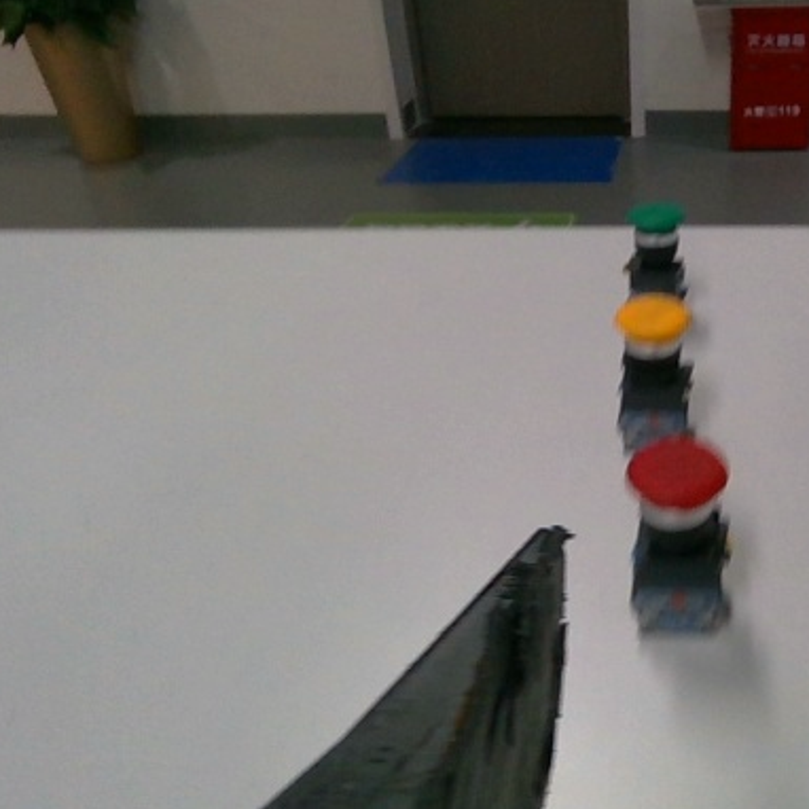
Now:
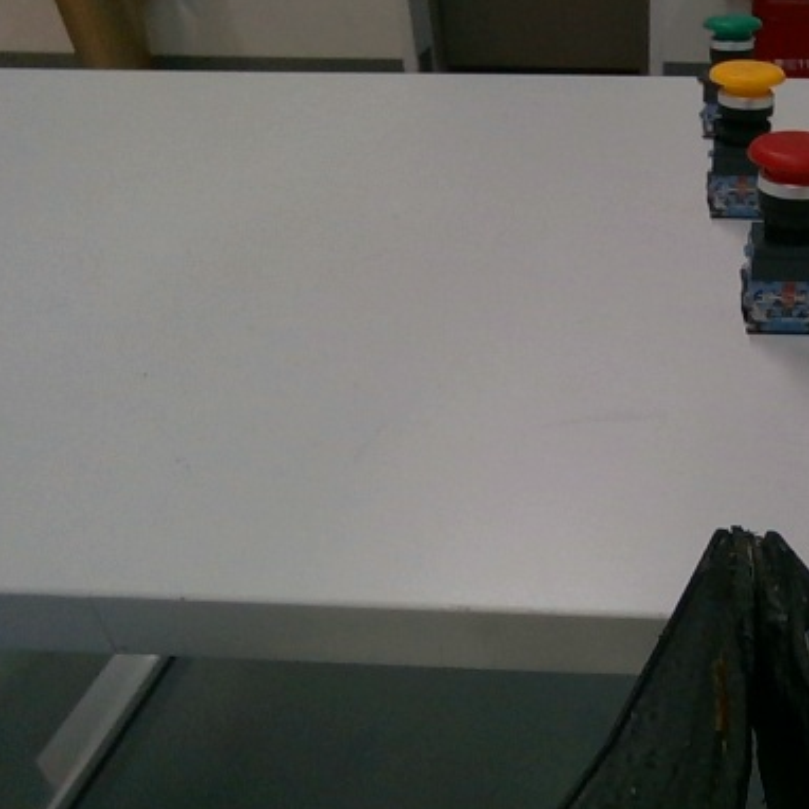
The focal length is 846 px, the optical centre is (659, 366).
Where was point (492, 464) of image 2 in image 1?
out of view
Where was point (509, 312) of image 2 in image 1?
[398, 603]
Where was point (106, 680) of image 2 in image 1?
out of view
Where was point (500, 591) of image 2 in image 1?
out of view
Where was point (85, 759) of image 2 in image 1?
out of view
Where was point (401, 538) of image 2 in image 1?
out of view
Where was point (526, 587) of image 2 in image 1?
out of view
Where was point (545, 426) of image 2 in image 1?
hidden
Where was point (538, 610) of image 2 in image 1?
out of view
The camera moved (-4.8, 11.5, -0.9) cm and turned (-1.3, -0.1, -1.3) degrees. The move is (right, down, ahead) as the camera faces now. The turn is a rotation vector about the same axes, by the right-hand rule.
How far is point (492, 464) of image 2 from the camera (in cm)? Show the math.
In image 1: out of view, so can't triangulate
Estimated depth ≈ 28.2 cm
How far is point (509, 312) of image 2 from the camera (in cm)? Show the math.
In image 1: (398, 603)
Lens distortion: small
With the camera's turn undone = (398, 603) rotated by (1.3, 0.1, 1.3) degrees = (396, 576)
Shift in y = 576 - 312 = 264 px
Pixels from centre = 576 - 366 = 210 px
Depth = (focal length · move down - pixels from centre · move ahead) / shift = (846 · 11.5 - 210 · (-0.9)) / 264 = (9729 - (-189)) / 264 = 9918 / 264 = 37.6 cm
